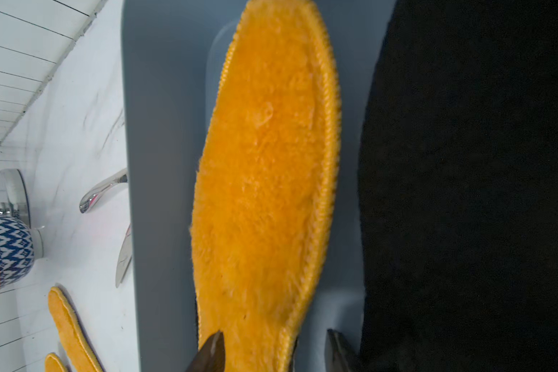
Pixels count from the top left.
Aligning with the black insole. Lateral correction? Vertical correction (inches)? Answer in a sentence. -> Move 2.1in to the right and 2.6in up to align with the black insole.
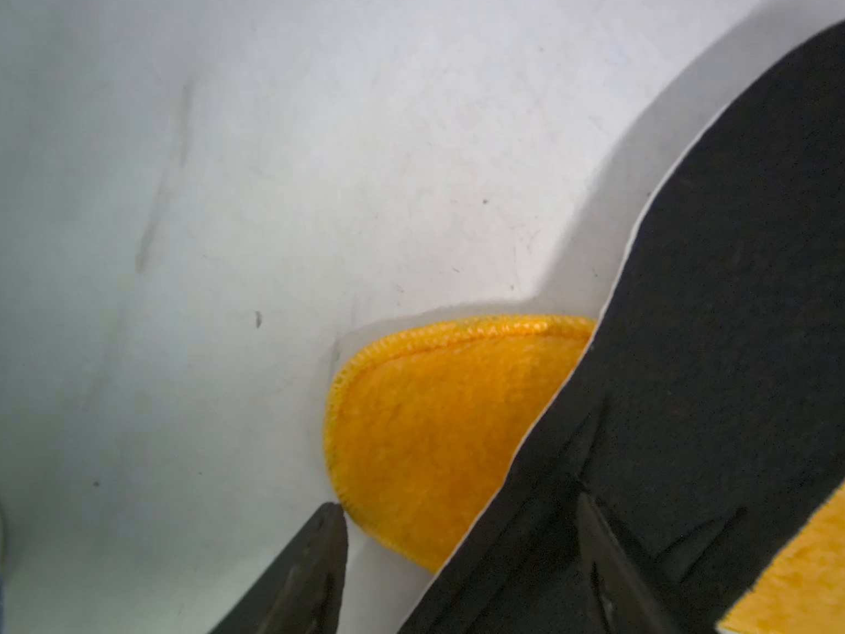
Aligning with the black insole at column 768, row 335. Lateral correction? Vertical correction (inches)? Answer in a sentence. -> Move 3.0in to the right and 1.7in up to align with the black insole.
